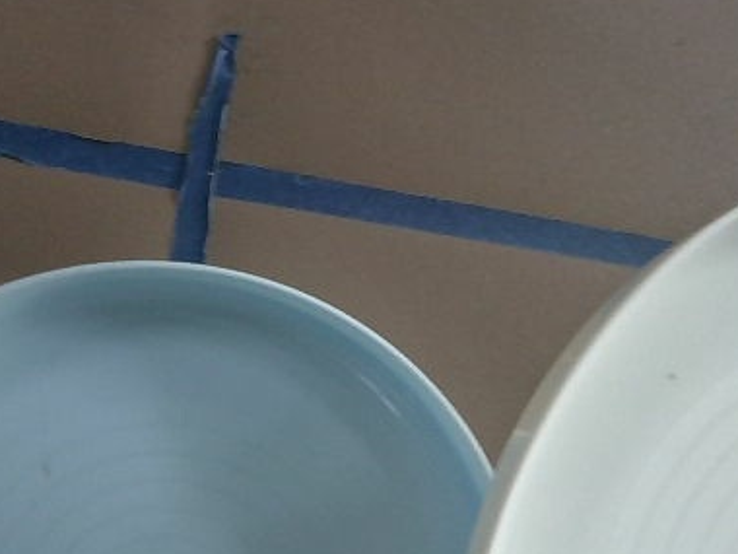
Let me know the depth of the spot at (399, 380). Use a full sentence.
The estimated depth of the spot at (399, 380) from the camera is 22.5 centimeters.
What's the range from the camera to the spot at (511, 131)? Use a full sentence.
The spot at (511, 131) is at a depth of 25.8 centimeters.
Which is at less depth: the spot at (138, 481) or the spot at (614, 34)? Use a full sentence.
Looking at the spot at (138, 481) and the spot at (614, 34), the camera sits closer to the spot at (138, 481).
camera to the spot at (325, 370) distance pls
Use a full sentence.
Looking through the camera, the spot at (325, 370) is about 22.4 centimeters away.
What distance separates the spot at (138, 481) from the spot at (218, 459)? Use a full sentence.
As the crow flies, the spot at (138, 481) to the spot at (218, 459) is 1.9 centimeters.
